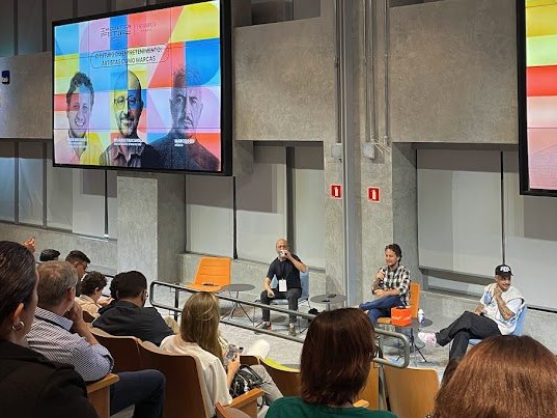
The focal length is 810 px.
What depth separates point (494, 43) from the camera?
8.93 m

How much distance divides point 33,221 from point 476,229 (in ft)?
34.4

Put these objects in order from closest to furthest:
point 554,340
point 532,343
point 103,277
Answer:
point 532,343 → point 103,277 → point 554,340

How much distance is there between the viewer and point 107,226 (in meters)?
15.3

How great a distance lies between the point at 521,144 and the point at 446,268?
2.34 metres

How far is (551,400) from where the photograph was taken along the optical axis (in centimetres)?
150

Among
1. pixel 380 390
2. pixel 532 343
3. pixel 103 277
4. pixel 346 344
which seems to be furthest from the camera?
pixel 103 277

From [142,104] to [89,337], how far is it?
8659 millimetres

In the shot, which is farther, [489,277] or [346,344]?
[489,277]

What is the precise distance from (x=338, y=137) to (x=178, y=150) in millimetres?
2679

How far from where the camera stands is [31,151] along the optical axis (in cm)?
1709

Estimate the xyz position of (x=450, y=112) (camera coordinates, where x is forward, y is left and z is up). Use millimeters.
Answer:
(9447, -1998, 1120)

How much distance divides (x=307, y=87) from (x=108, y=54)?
12.8ft

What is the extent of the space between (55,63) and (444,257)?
7720 millimetres

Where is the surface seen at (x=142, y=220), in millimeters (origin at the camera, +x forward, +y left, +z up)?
(13490, 2256, -189)

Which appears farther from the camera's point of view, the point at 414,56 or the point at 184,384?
the point at 414,56

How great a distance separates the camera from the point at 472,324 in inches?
325

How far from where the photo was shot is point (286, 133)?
1115 cm

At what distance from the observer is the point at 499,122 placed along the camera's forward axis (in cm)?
895

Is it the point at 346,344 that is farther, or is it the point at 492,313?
the point at 492,313

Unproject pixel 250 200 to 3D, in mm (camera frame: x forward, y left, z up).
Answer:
(12733, 439, 130)

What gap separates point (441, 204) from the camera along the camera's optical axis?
34.1ft

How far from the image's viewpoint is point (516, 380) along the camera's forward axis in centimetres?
152
